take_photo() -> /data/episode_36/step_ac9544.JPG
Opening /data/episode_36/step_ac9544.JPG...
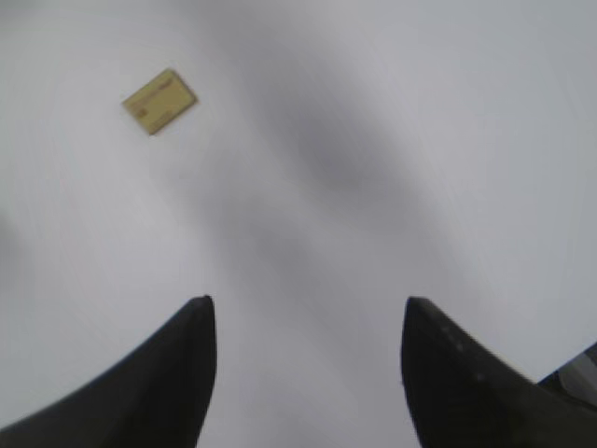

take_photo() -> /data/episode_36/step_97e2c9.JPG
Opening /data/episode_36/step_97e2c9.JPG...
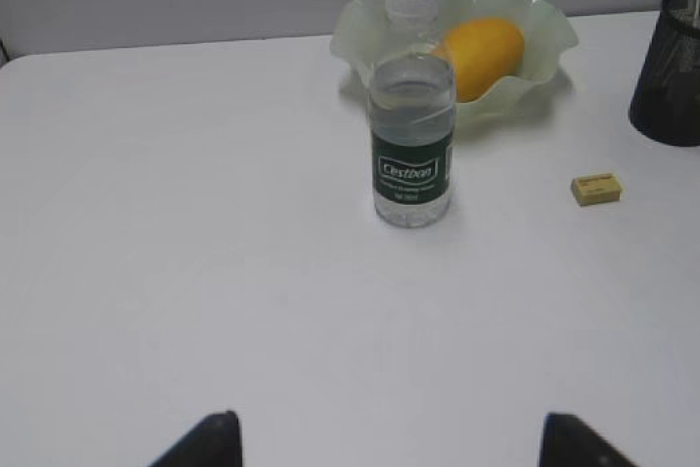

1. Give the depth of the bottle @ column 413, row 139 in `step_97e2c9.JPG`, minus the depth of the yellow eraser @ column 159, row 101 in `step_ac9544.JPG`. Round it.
7 inches.
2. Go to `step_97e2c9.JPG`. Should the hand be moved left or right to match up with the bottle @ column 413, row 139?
Right.
